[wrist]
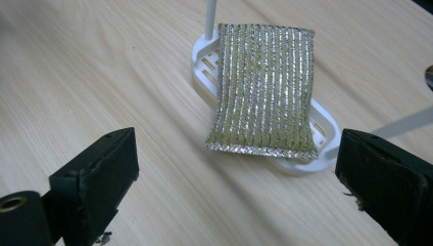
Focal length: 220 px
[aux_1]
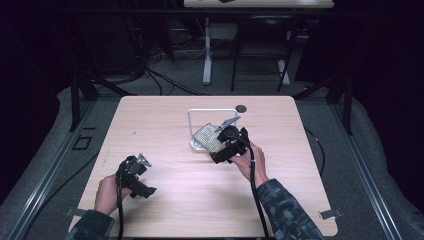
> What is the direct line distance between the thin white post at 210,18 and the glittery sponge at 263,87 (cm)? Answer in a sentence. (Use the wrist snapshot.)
That's roughly 8 centimetres.
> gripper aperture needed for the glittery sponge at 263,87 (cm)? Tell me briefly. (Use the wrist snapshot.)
Around 8 centimetres, I'd say.
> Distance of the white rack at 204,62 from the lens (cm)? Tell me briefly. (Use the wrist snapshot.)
23 centimetres or so.
